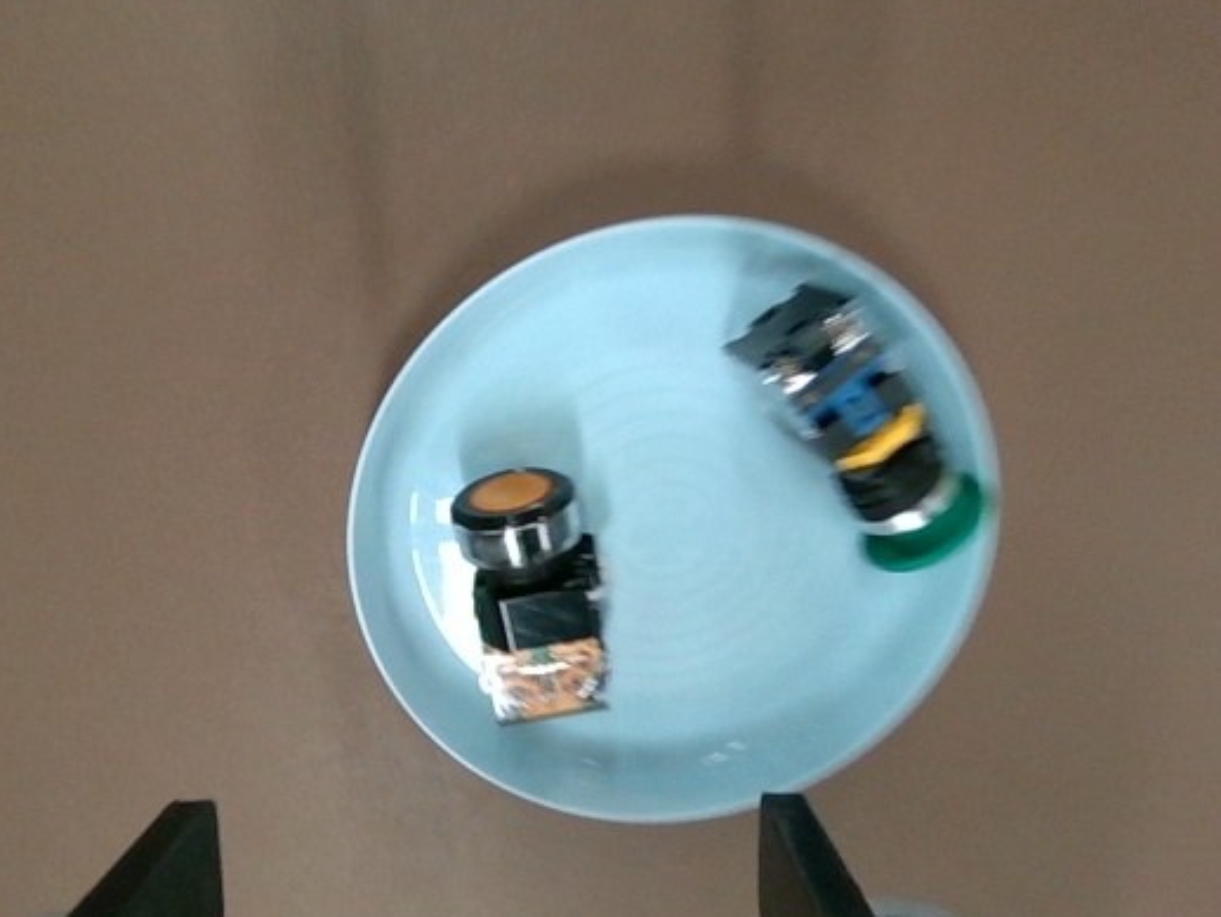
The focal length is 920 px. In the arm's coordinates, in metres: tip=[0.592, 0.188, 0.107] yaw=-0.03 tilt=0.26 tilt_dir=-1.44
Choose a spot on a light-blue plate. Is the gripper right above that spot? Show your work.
Light-blue plate: at (708, 576)
Where the gripper would land: (499, 584)
Offset right in the picture ≈ 0.064 m
Offset up in the picture ≈ -0.014 m
Picture right, in the arm's axes = (cos(yaw), sin(yaw)) = (cos(-0.03), sin(-0.03)) = (1.000, -0.030)
Picture up, in the arm's axes = (-sin(yaw), cos(yaw)) = (0.030, 1.000)
Move = offset right · picture right + offset up · picture up = 0.064 · (1.000, -0.030) + (-0.014) · (0.030, 1.000) = (0.064, -0.016) m
Target = tip + move = (0.592, 0.188) + (0.064, -0.016) = (0.656, 0.172) m
Distance to move = √(0.064² + (-0.016)²) = 0.066 m
Lined up (within 0.02 m)? 0.066 ≥ 0.02, so no
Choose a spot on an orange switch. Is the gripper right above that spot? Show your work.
Orange switch: at (524, 590)
Where the gripper would land: (499, 584)
Offset right in the picture ≈ 0.007 m
Offset up in the picture ≈ -0.002 m
Picture right, in the arm's axes = (cos(yaw), sin(yaw)) = (cos(-0.03), sin(-0.03)) = (1.000, -0.030)
Picture up, in the arm's axes = (-sin(yaw), cos(yaw)) = (0.030, 1.000)
Move = offset right · picture right + offset up · picture up = 0.007 · (1.000, -0.030) + (-0.002) · (0.030, 1.000) = (0.007, -0.002) m
Target = tip + move = (0.592, 0.188) + (0.007, -0.002) = (0.599, 0.186) m
Distance to move = √(0.007² + (-0.002)²) = 0.007 m
Lined up (within 0.02 m)? 0.007 < 0.02, so yes
